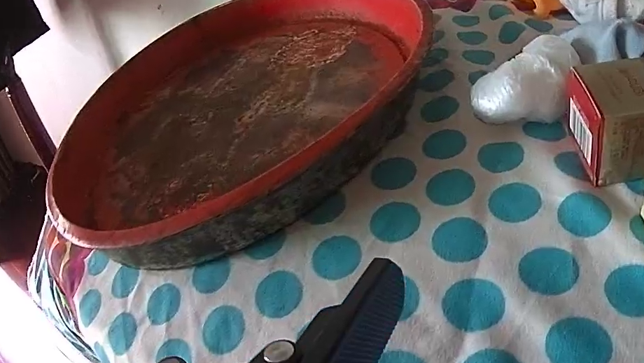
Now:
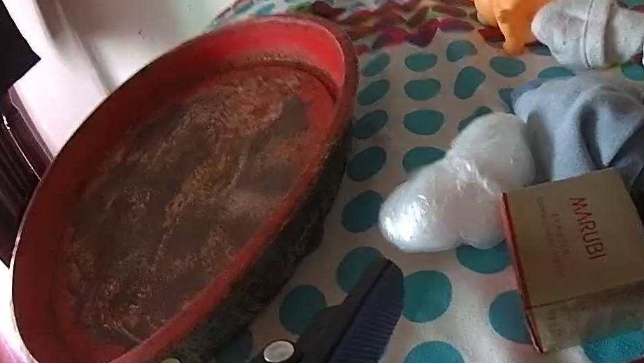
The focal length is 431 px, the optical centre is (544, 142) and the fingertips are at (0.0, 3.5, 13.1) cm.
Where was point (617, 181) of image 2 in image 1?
out of view
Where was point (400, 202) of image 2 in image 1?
[487, 82]
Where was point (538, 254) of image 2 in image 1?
[601, 90]
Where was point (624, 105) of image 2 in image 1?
[643, 30]
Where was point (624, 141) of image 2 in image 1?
out of view
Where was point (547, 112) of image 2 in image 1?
[588, 35]
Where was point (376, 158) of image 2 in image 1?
[445, 77]
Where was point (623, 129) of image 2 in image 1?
[643, 43]
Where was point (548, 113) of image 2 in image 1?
[589, 36]
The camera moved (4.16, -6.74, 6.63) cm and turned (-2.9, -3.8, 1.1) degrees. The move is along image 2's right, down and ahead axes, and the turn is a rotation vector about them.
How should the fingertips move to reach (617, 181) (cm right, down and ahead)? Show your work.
In image 1: out of view, so can't triangulate
Estimated depth ≈ 14.6 cm
Right of the camera = (x - centre x) · depth / focal length = (617 - 544) · 14.6 / 431 = 2.5 cm
Down from the camera = (y - centre y) · depth / focal length = (181 - 142) · 14.6 / 431 = 1.3 cm
From the fingertips = (right, down, depth) - fingertips = (2.5, 1.3, 14.6) - (0.0, 3.5, 13.1) = (2.5, -2.2, 1.5) cm
Would the fingertips close on that exact spot? no
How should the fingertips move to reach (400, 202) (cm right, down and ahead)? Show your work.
In image 1: (487, 82)
Lens distortion: small
With the camera's turn undone = (487, 82) rotated by (2.9, 3.8, -1.1) degrees = (514, 61)
Parallax in y = 61 - 202 = -141 px
Pixels from centre = 61 - 142 = -81 px
Depth = (focal length · move down - pixels from centre · move ahead) / parallax = (431 · (-6.74) - (-81) · 6.63) / (-141) = (-2904.94 - (-537.03)) / (-141) = -2367.91 / (-141) = 16.8 cm
Right of the camera ≈ -5.9 cm
Down from the camera ≈ 2.4 cm
From the fingertips = (right, down, depth) - fingertips = (-5.9, 2.4, 16.8) - (0.0, 3.5, 13.1) = (-5.9, -1.1, 3.7) cm
Would the fingertips close on that exact spot? no
